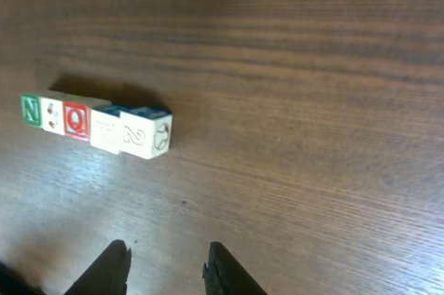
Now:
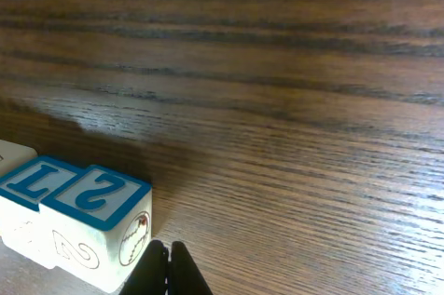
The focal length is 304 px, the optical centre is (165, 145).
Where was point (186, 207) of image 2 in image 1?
[188, 126]
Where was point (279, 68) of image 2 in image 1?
[228, 55]
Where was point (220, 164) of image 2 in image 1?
[205, 99]
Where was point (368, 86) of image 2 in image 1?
[258, 60]
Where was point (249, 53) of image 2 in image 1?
[217, 49]
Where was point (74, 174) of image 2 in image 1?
[134, 109]
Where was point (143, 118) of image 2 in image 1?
[172, 80]
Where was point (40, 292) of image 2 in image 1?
[87, 212]
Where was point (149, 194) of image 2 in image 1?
[171, 117]
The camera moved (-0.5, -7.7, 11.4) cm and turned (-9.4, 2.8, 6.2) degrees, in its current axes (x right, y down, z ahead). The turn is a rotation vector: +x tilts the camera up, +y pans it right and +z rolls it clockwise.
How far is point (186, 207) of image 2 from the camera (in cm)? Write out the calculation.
In image 1: (188, 126)
Lens distortion: small
Corrected for the turn = (188, 126) rotated by (9.4, -2.8, -6.2) degrees = (169, 73)
Disparity in y = 73 − 207 = -134 px
Pixels from centre = 73 − 145 = -72 px
Depth = (focal length × move down − pixels from centre × move ahead) ÷ disparity = (304 × (-7.7) − (-72) × 11.4) ÷ (-134) = (-2340.8 − (-820.8)) ÷ (-134) = -1520 ÷ (-134) = 11.3 cm
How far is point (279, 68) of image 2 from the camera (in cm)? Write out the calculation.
In image 1: (228, 55)
Lens distortion: small
Corrected for the turn = (228, 55) rotated by (9.4, -2.8, -6.2) degrees = (203, -7)
Disparity in x = 203 − 279 = -76 px
Pixels from centre = 203 − 165 = 38 px
Depth = (focal length × move right − pixels from centre × move ahead) ÷ disparity = (304 × (-0.5) − 38 × 11.4) ÷ (-76) = (-152 − 433.2) ÷ (-76) = -585.2 ÷ (-76) = 7.7 cm
